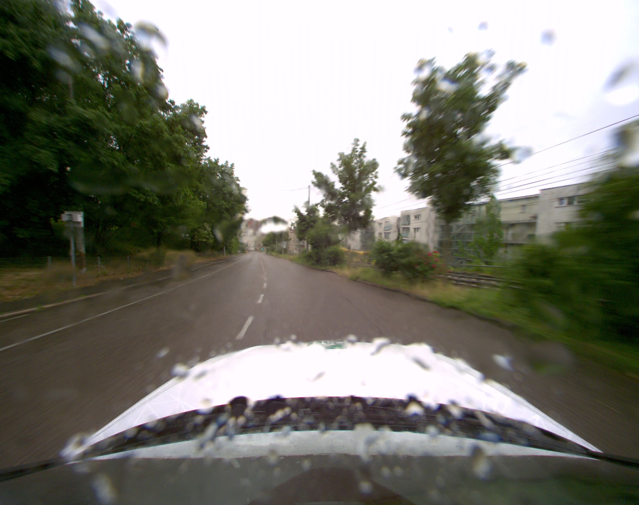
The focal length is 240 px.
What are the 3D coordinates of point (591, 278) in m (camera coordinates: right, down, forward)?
(3.63, 0.37, 3.24)

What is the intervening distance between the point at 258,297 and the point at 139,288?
7119mm

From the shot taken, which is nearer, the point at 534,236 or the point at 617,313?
the point at 617,313

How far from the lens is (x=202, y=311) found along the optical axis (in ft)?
21.2

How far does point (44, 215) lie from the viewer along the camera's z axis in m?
10.3

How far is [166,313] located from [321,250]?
1595 cm

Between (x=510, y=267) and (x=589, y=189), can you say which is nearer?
(x=589, y=189)

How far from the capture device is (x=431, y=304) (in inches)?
258

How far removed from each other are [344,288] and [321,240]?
38.0 ft

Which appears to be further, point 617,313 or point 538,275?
point 538,275

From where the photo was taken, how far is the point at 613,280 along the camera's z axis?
10.0 ft

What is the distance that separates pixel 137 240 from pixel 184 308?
947 inches

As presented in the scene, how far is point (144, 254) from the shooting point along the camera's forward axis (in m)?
21.2

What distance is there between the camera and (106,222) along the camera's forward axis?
51.5 feet

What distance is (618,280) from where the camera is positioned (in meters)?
3.09

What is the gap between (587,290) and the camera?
350 cm

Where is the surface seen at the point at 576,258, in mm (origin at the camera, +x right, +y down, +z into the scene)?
(3634, 103, 3444)

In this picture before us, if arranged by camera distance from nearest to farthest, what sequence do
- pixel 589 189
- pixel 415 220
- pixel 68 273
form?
pixel 589 189 < pixel 68 273 < pixel 415 220

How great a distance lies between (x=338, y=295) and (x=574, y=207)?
241 inches

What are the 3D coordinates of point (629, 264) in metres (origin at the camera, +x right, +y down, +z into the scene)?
(3.79, 0.16, 2.97)

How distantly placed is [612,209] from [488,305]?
263 cm

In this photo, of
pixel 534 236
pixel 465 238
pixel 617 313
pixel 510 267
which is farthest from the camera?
pixel 465 238

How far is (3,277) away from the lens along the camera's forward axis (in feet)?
28.5
